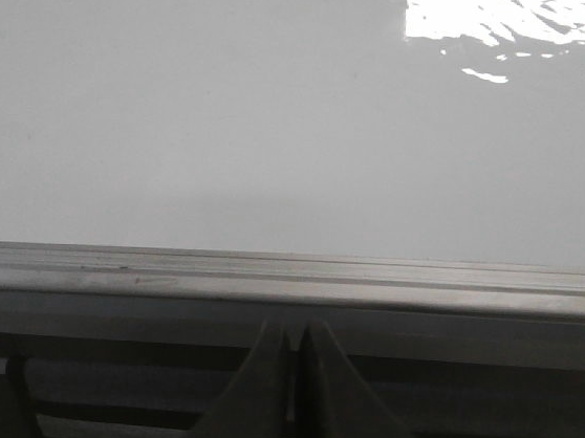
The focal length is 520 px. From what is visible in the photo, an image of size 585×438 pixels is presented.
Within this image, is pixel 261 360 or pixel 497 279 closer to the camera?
pixel 261 360

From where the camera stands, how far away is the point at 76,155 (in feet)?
0.738

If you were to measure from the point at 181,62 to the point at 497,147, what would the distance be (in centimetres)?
13.6

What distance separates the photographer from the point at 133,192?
221 mm

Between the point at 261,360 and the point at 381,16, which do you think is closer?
the point at 261,360

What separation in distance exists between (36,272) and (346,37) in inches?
6.31

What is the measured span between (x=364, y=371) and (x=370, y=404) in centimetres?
13.6

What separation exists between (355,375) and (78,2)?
21.4 centimetres

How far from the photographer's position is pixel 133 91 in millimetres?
225

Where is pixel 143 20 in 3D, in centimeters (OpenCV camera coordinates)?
(-6.5, -8.7, 22.6)

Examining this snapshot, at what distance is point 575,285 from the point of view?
19.9 centimetres

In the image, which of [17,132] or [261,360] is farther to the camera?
[17,132]

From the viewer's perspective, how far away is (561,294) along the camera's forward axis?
0.198 m

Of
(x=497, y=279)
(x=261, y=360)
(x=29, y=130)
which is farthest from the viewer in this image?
(x=29, y=130)

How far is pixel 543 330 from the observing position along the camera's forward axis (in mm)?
194

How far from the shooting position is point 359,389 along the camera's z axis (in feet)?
0.278

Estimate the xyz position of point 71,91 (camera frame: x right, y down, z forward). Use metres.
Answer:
(-0.096, -0.056, 0.227)

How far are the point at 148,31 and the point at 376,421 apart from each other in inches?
7.90

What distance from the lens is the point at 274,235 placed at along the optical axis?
21.4 centimetres

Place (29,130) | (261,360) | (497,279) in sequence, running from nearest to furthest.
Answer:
(261,360) → (497,279) → (29,130)

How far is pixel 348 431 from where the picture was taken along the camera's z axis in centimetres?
7.3

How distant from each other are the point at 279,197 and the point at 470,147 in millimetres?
80

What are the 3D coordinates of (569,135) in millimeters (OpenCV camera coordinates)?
(109, -33, 205)
